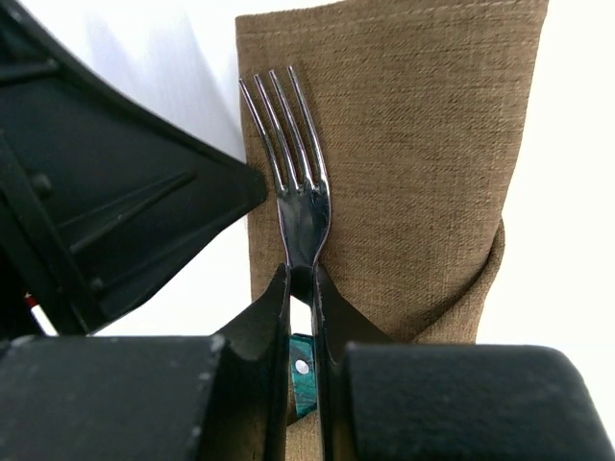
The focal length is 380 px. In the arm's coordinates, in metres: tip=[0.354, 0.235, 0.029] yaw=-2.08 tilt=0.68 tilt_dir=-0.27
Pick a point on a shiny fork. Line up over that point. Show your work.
Shiny fork: at (303, 206)
Where the gripper would land: (301, 275)
Error right in the image ≈ 0.000 m
Error up in the image ≈ 0.027 m
Image right, in the arm's axes = (cos(yaw), sin(yaw)) = (cos(-2.08), sin(-2.08)) = (-0.487, -0.873)
Image up, in the arm's axes = (-sin(yaw), cos(yaw)) = (0.873, -0.487)
Move = error right × image right + error up × image up = 0.000 × (-0.487, -0.873) + 0.027 × (0.873, -0.487) = (0.024, -0.013) m
Goal = tip + move = (0.354, 0.235) + (0.024, -0.013) = (0.378, 0.222) m
Distance to move = √(0.024² + (-0.013)²) = 0.027 m
Lined up to begin with (within 0.02 m)? 0.027 ≥ 0.02, so no
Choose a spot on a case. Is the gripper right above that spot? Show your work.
Case: at (423, 144)
Where the gripper would land: (301, 275)
Error right in the image ≈ 0.042 m
Error up in the image ≈ 0.051 m
Image right, in the arm's axes = (cos(yaw), sin(yaw)) = (cos(-2.08), sin(-2.08)) = (-0.487, -0.873)
Image up, in the arm's axes = (-sin(yaw), cos(yaw)) = (0.873, -0.487)
Move = error right × image right + error up × image up = 0.042 × (-0.487, -0.873) + 0.051 × (0.873, -0.487) = (0.024, -0.062) m
Goal = tip + move = (0.354, 0.235) + (0.024, -0.062) = (0.378, 0.173) m
Distance to move = √(0.024² + (-0.062)²) = 0.066 m
Lined up (within 0.02 m)? 0.066 ≥ 0.02, so no
